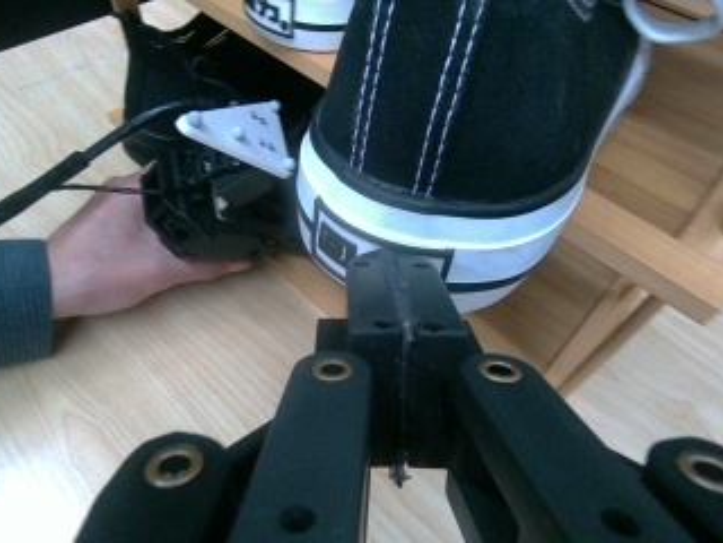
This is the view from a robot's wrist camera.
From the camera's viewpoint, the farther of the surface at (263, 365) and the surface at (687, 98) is the surface at (263, 365).
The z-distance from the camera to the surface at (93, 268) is 28 cm.
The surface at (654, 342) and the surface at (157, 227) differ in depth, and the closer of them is the surface at (157, 227).
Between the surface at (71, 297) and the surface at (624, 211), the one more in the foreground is the surface at (624, 211).
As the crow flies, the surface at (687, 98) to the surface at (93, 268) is 33 cm.
